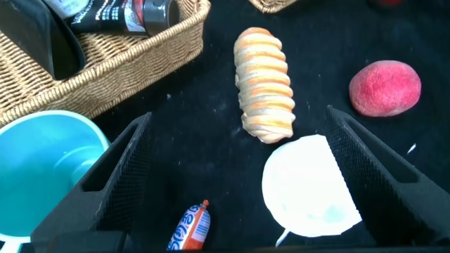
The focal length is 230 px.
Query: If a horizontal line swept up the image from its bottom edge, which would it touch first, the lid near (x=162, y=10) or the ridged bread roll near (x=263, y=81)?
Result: the ridged bread roll
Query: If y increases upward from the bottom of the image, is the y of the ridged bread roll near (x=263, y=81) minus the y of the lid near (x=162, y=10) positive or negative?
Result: negative
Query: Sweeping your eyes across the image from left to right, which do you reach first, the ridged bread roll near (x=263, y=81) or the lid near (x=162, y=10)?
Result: the lid
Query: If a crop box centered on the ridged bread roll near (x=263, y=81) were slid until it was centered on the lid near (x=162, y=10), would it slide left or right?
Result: left
